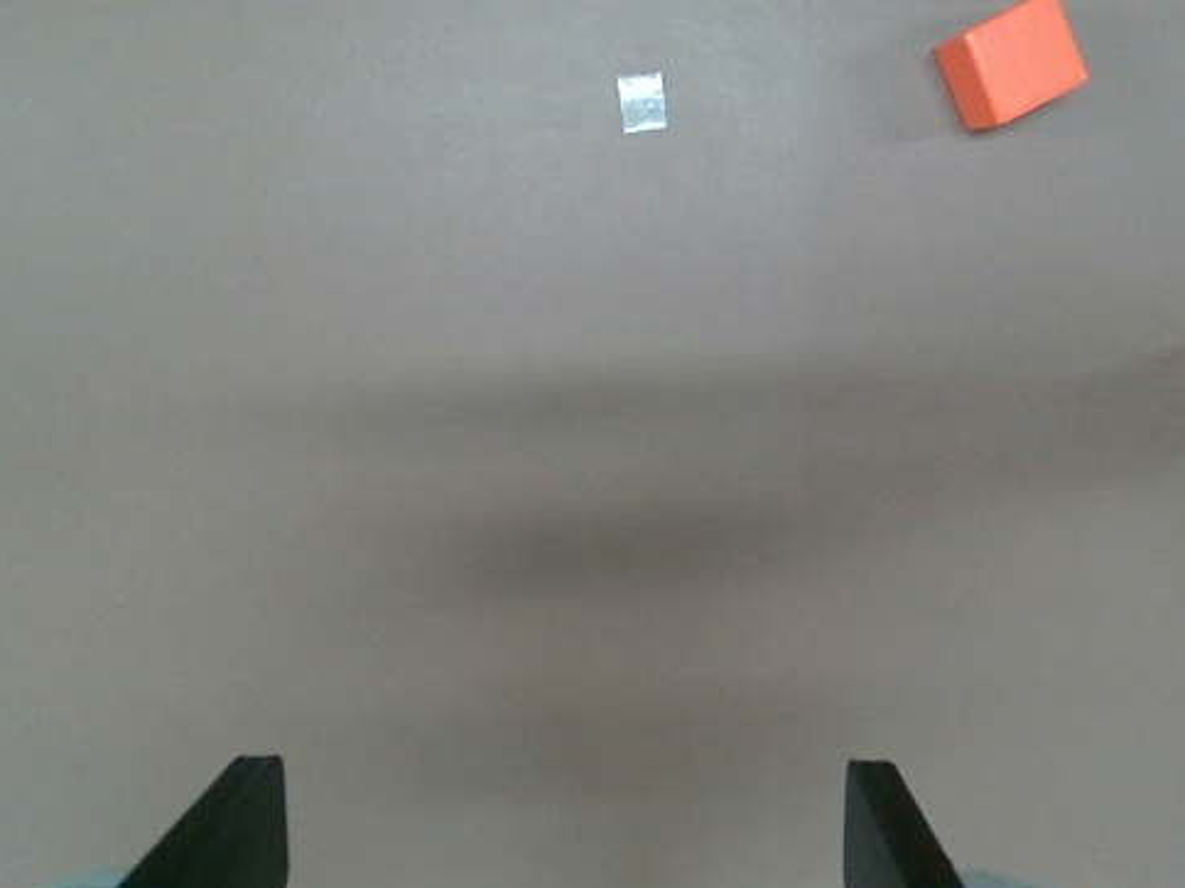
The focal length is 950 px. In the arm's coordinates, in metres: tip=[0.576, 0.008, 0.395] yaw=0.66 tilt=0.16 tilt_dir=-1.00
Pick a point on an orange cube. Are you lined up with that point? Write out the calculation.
Orange cube: pixel (1016, 62)
Going straight down, the gripper lands at: (619, 359)
Offset right in the picture ≈ 0.202 m
Offset up in the picture ≈ 0.154 m
Picture right, in the arm's axes = (cos(yaw), sin(yaw)) = (cos(0.66), sin(0.66)) = (0.790, 0.613)
Picture up, in the arm's axes = (-sin(yaw), cos(yaw)) = (-0.613, 0.790)
Move = offset right × picture right + offset up × picture up = 0.202 × (0.790, 0.613) + 0.154 × (-0.613, 0.790) = (0.065, 0.245) m
New position = tip + move = (0.576, 0.008) + (0.065, 0.245) = (0.641, 0.253) m
Length of the move = √(0.065² + 0.245²) = 0.253 m
Lined up (within 0.02 m)? 0.253 ≥ 0.02, so no
